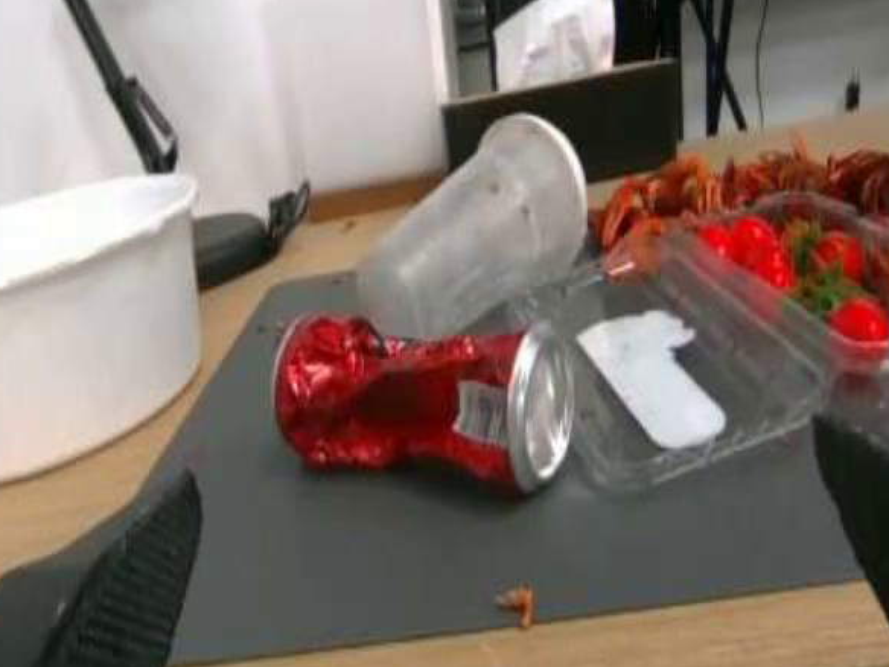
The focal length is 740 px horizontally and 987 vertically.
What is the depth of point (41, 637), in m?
0.080
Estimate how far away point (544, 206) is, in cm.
46.9
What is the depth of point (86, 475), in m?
0.412
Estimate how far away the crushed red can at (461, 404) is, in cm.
34.8
